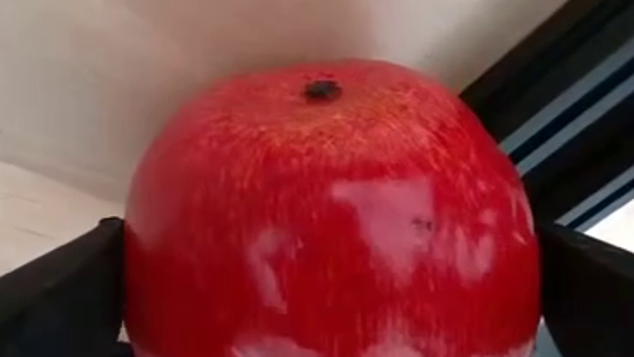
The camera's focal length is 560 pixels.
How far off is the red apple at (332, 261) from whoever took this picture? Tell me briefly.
Roughly 0.078 m from the viewpoint.
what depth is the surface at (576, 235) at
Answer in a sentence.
I'd estimate 0.099 m.
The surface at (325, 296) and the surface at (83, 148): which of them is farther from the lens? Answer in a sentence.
I think the surface at (83, 148).
